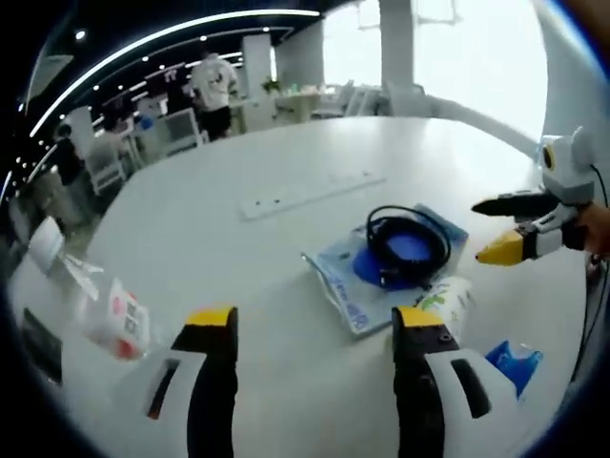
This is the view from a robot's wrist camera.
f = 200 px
> How far is the spot at [270, 114] from where the picture was taken, in millimetres?
2606 mm
> Who's closer to the camera, the spot at [166, 344] or the spot at [391, 148]?
The spot at [166, 344]
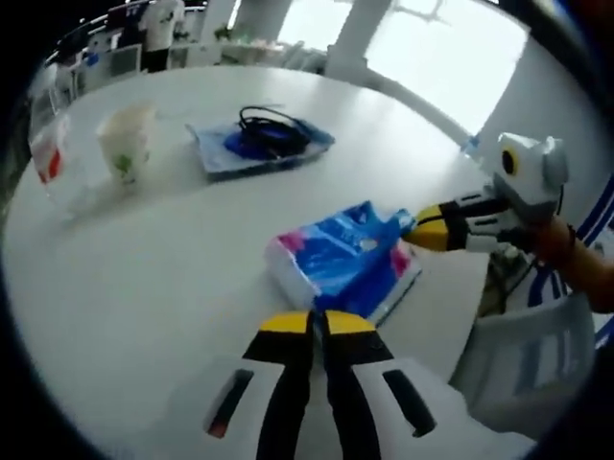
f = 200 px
> How far is the spot at [284, 97] from where the picture was taken, in millimetres?
481 mm
> Who's closer to the camera, the spot at [183, 175] or the spot at [378, 78]?
The spot at [183, 175]
